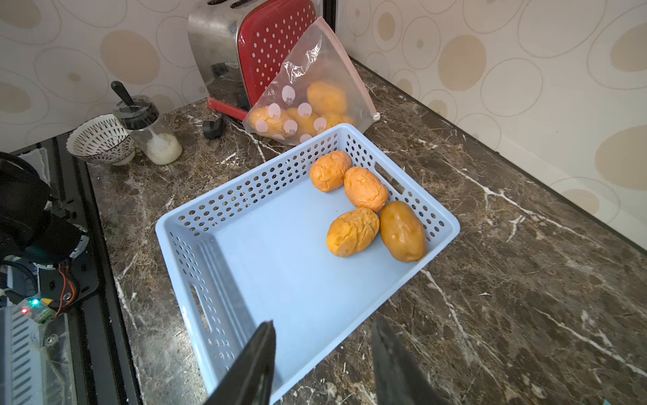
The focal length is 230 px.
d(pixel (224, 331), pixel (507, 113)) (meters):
0.638
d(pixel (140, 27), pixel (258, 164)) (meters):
0.374
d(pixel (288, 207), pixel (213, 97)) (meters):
0.314
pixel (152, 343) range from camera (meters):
0.305
